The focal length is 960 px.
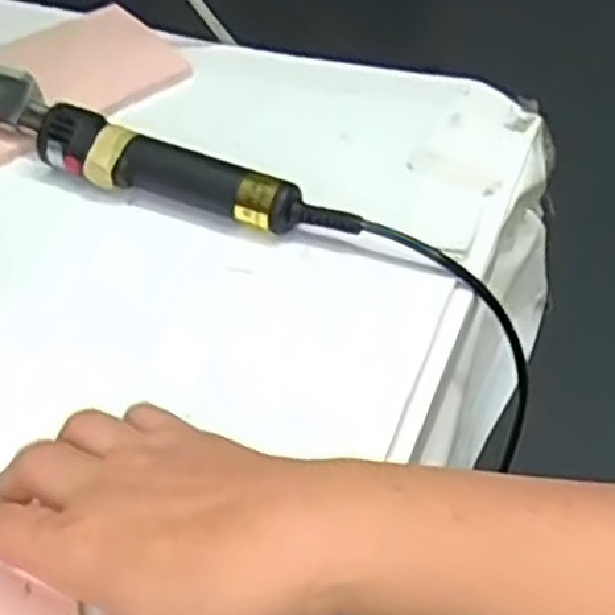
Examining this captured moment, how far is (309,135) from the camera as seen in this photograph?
0.60m

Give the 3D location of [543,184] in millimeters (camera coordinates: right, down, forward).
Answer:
(149, -78, 605)

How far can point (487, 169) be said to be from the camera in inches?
22.62

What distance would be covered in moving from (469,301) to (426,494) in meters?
0.21

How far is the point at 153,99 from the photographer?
62.8 cm

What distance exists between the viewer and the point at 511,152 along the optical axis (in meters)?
0.59

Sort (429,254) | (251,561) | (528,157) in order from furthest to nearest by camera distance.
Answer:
1. (528,157)
2. (429,254)
3. (251,561)

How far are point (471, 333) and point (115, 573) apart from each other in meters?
0.27

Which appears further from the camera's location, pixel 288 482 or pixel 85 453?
pixel 85 453

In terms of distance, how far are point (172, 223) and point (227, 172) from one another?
4.5 centimetres

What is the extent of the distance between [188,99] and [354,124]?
0.376ft

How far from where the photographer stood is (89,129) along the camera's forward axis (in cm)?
54.5

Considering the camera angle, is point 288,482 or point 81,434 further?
point 81,434

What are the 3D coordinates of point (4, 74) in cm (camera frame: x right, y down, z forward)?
(-18.7, -14.4, 58.1)

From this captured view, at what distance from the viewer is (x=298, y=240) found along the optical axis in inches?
20.43

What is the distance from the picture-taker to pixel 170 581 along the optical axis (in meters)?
0.31

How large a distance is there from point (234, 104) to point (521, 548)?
386 mm

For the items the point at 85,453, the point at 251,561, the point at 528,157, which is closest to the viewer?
the point at 251,561

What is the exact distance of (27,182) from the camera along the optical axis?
0.56 meters

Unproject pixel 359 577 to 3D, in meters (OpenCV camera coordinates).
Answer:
(0.016, 0.084, 0.305)

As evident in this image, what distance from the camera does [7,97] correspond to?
22.87 inches

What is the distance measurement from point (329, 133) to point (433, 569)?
344 mm

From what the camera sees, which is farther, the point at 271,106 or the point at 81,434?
the point at 271,106
